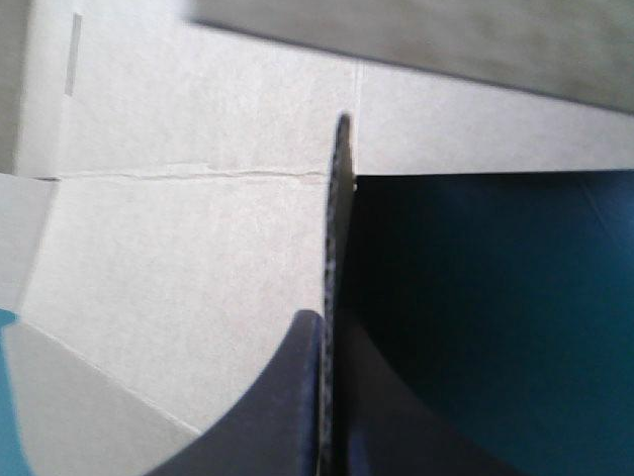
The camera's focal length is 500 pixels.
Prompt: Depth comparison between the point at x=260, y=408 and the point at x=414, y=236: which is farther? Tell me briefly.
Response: It would be the point at x=414, y=236.

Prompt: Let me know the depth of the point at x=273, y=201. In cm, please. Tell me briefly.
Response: I'd say 22.9 centimetres.

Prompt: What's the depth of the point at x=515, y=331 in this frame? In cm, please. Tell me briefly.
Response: Maybe 15.6 centimetres.

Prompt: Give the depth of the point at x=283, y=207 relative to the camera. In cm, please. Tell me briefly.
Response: About 22.4 centimetres from the camera.

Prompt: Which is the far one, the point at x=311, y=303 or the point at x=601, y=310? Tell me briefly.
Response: Probably the point at x=311, y=303.

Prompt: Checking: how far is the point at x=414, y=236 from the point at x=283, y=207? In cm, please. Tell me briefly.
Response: That's roughly 6.9 centimetres.

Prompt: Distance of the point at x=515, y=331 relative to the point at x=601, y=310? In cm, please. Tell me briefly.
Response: The distance is about 2.5 centimetres.

